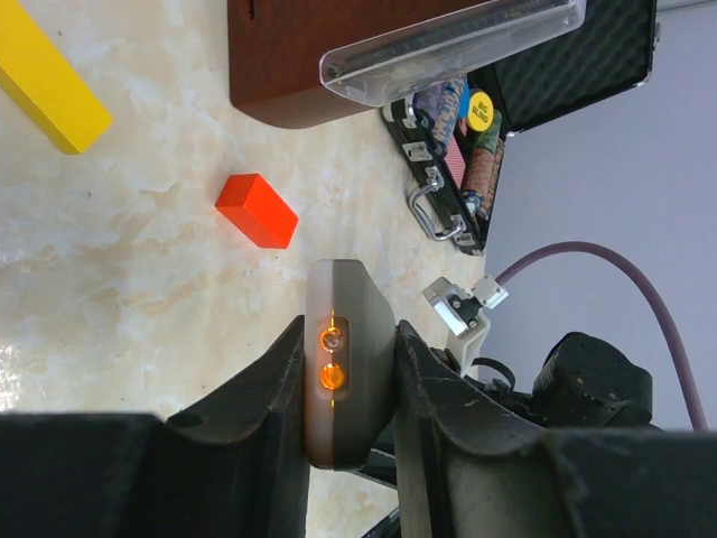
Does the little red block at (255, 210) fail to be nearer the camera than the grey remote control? Yes
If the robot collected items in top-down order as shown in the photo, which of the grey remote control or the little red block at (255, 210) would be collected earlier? The little red block
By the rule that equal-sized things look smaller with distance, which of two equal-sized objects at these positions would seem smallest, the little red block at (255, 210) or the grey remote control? The little red block
